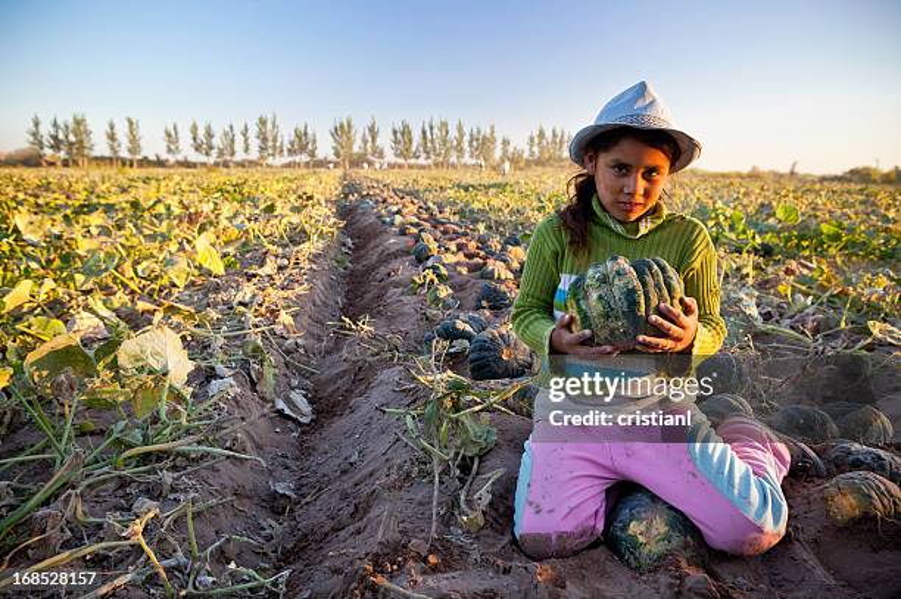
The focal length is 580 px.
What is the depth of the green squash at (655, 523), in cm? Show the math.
Endpoints: (604, 538), (702, 539)
Physical size: about 34.6 cm
Size in the image = sqrt((702 - 604)^2 + (539 - 538)^2) = 98 px
Depth = focal length * physical size / size in the image = 580 * 34.6 / 98 = 204.8 cm
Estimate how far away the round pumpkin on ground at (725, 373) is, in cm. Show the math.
Endpoints: (696, 373), (748, 373)
Physical size: about 28.7 cm
Size in the image = 748 - 696 = 52 px
Depth = focal length * physical size / size in the image = 580 * 28.7 / 52 = 320.1 cm
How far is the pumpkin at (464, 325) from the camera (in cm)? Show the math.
Endpoints: (436, 325), (486, 328)
Physical size: about 37.3 cm
Size in the image = sqrt((486 - 436)^2 + (328 - 325)^2) = 50 px
Depth = focal length * physical size / size in the image = 580 * 37.3 / 50 = 432.7 cm
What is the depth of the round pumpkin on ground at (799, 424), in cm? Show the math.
Endpoints: (773, 412), (837, 437)
Physical size: about 34.1 cm
Size in the image = sqrt((837 - 773)^2 + (437 - 412)^2) = 69 px
Depth = focal length * physical size / size in the image = 580 * 34.1 / 69 = 286.6 cm
